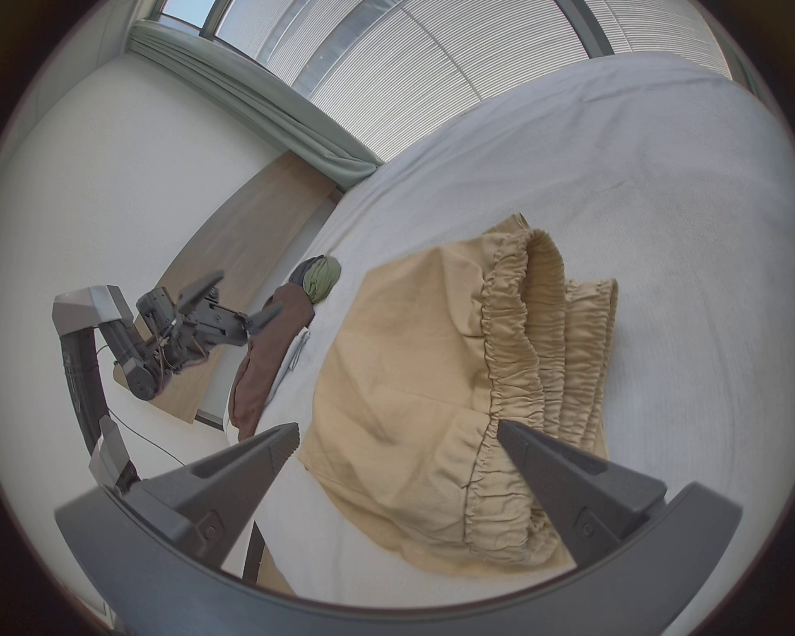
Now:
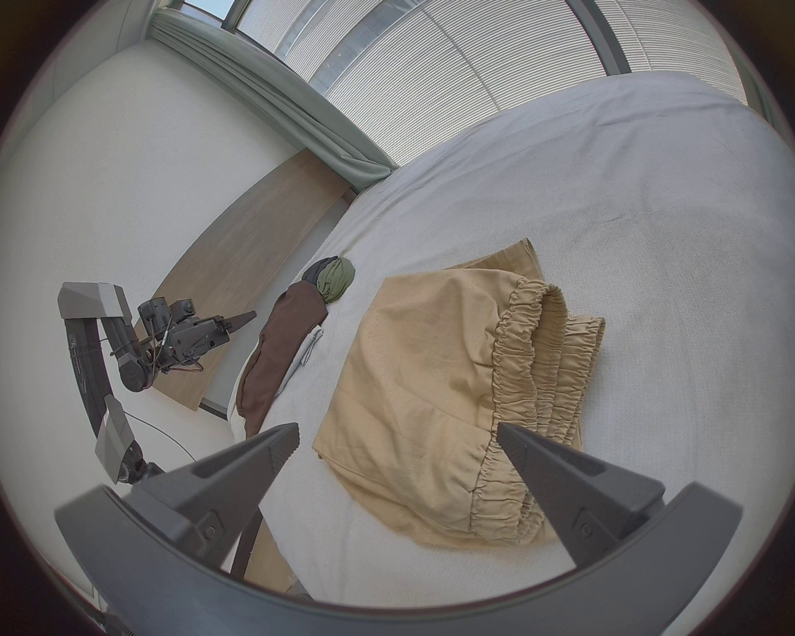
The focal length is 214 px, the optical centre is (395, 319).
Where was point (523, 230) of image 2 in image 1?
[515, 207]
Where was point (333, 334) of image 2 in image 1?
[320, 335]
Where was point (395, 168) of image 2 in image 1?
[381, 164]
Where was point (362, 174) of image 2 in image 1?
[347, 173]
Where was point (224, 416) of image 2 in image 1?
[220, 427]
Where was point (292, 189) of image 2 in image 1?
[276, 191]
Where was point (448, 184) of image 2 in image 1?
[433, 171]
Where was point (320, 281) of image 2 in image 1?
[306, 281]
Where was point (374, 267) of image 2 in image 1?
[359, 262]
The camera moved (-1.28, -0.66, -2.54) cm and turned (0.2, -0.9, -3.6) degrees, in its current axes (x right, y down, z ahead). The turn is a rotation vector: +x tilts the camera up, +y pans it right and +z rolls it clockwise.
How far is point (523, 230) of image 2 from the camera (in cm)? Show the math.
Same point in image 1: (515, 207)
Lens distortion: too large to triangulate
Depth ≈ 21.8 cm
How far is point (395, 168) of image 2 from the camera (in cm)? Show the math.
Same point in image 1: (381, 164)
Lens distortion: too large to triangulate
Depth ≈ 109.7 cm
